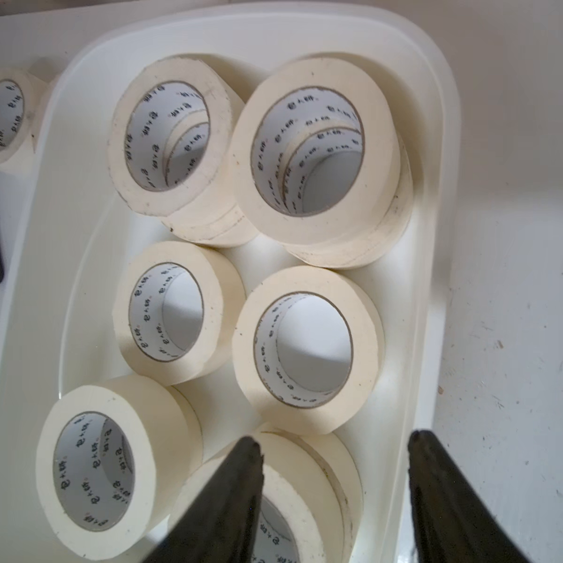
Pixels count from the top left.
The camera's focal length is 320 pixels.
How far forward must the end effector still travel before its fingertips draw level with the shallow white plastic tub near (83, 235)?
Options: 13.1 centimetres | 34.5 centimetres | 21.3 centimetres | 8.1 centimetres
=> 21.3 centimetres
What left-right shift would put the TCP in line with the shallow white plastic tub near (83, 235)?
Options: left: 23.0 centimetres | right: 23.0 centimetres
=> left: 23.0 centimetres
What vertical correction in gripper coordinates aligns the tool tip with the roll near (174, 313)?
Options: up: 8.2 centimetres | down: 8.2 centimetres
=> down: 8.2 centimetres
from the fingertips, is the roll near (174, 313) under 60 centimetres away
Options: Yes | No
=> Yes
